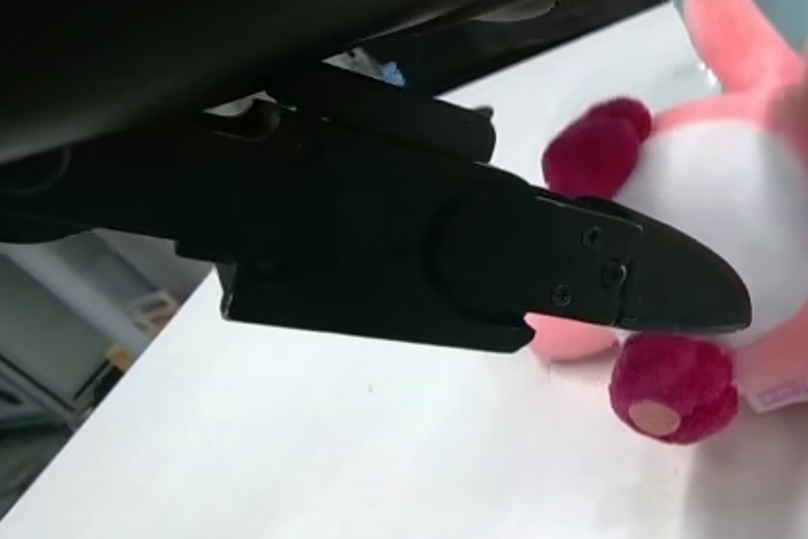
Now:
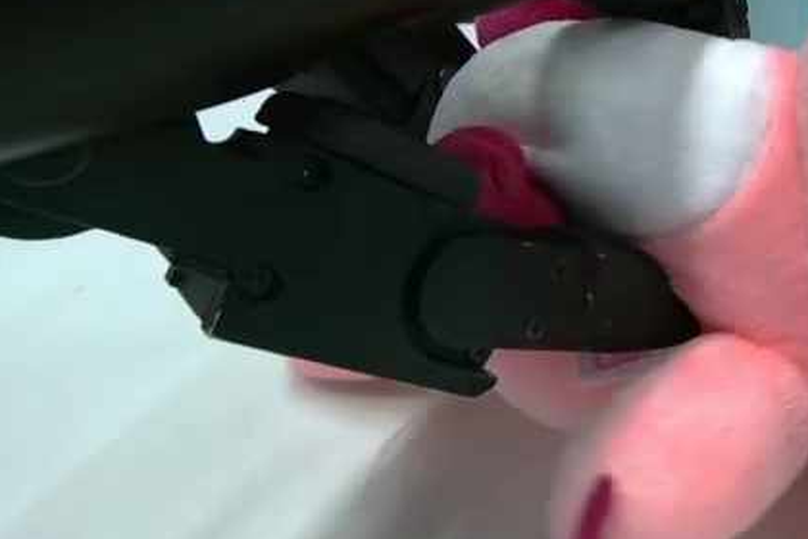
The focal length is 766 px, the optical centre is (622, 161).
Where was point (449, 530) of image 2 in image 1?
[744, 435]
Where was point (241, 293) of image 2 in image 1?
on the gripper
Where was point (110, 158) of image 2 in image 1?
on the gripper
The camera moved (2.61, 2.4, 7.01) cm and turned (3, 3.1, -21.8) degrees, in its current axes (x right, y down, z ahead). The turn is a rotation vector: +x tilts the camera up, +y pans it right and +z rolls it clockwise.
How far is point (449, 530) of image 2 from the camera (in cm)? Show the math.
Same point in image 1: (744, 435)
Lens distortion: small
With the camera's turn undone = (744, 435) rotated by (-3, -3.1, 21.8) degrees = (585, 498)
Parallax in x = 585 − 449 = 136 px
Pixels from centre = 585 − 622 = -37 px
Depth = (focal length × move right − pixels from centre × move ahead) ÷ parallax = (766 × 2.61 − (-37) × 7.01) ÷ 136 = (1999.26 − (-259.37)) ÷ 136 = 2258.63 ÷ 136 = 16.6 cm
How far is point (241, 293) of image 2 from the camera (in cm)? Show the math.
Same point in image 1: it moves with the camera, so can't triangulate
Depth by eye ≈ 8.2 cm
